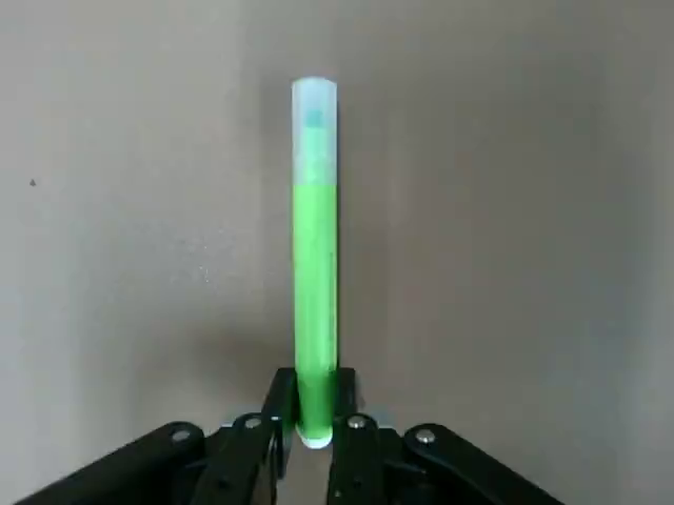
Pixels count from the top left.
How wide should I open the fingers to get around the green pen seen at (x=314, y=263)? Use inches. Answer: ~0.6 in
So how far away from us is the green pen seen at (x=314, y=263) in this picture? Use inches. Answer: ~5.4 in
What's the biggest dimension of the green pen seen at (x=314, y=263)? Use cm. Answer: ~12.7 cm
